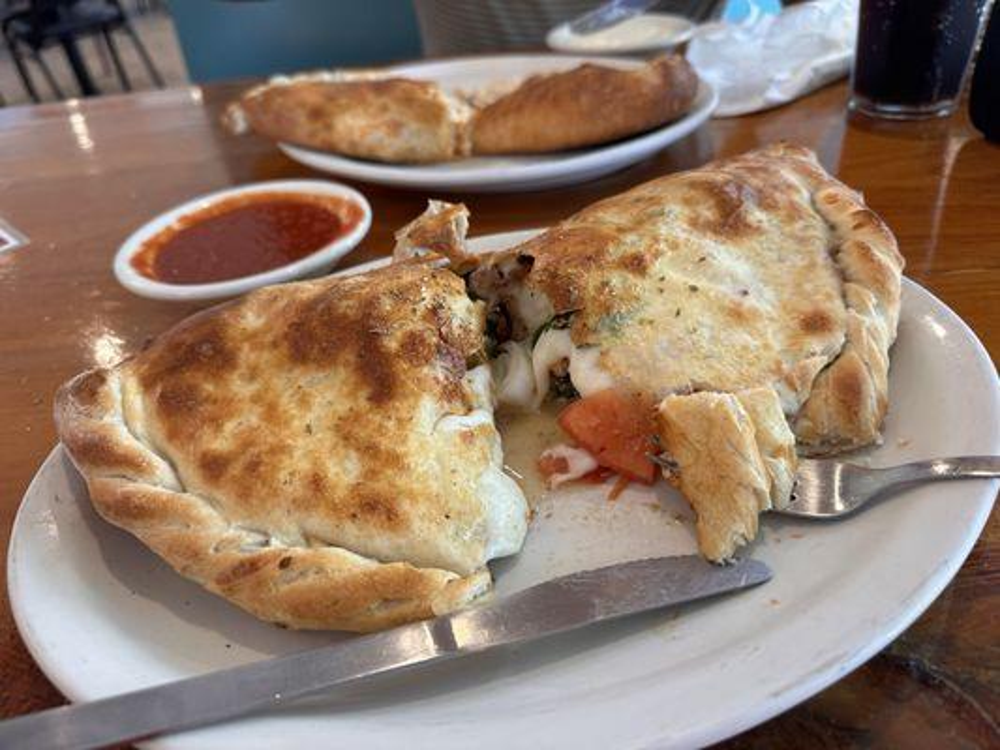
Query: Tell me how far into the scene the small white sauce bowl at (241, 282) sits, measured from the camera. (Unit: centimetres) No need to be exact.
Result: The small white sauce bowl at (241, 282) sits about 50 centimeters away.
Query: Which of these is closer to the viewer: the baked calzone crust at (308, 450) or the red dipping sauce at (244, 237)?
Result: It looks like the baked calzone crust is nearer.
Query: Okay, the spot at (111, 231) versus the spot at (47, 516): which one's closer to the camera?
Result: The spot at (47, 516) is closer.
